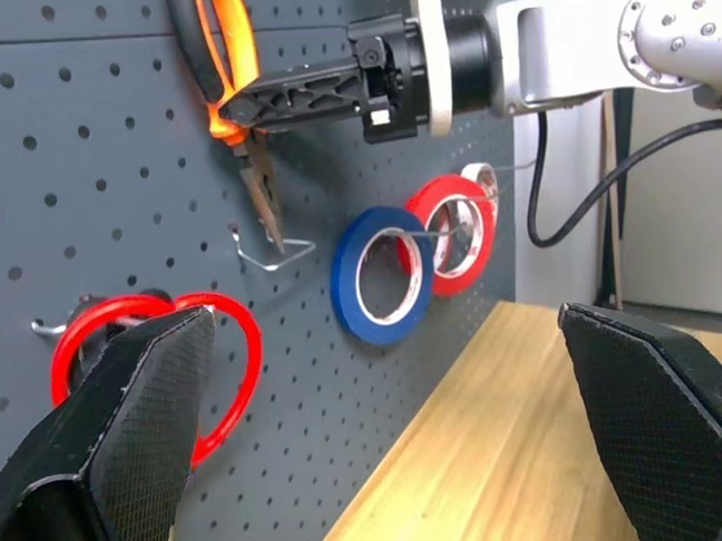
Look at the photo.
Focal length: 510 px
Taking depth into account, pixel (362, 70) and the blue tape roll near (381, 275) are 22 cm apart.
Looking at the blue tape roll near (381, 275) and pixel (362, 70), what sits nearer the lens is pixel (362, 70).
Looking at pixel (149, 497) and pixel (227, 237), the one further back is pixel (227, 237).
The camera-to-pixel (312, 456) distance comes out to 39 cm.
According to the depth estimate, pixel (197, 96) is 27 cm from the camera.
